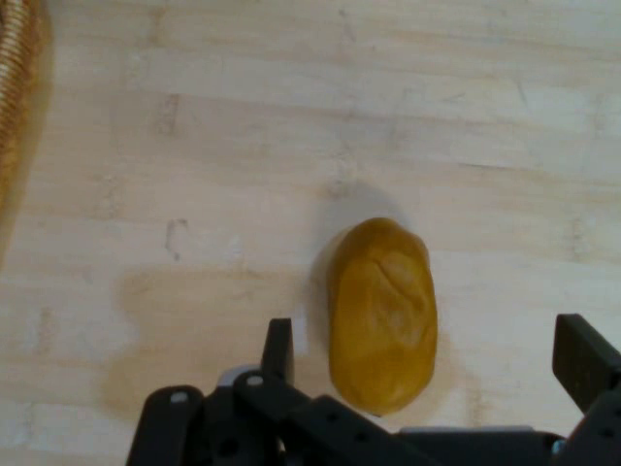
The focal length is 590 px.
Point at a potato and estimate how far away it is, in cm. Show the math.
Position in the image: (381, 314)
Edge pixels: (381, 217), (384, 414)
Apparent size = √((384 − 381)² + (414 − 217)²) = 197 px
Physical size ≈ 9.4 cm
Distance = focal length × physical size ÷ apparent size = 590 × 9.4 ÷ 197 = 28.2 cm
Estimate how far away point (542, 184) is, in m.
0.334
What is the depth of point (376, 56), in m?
0.337
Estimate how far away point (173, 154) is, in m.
0.328
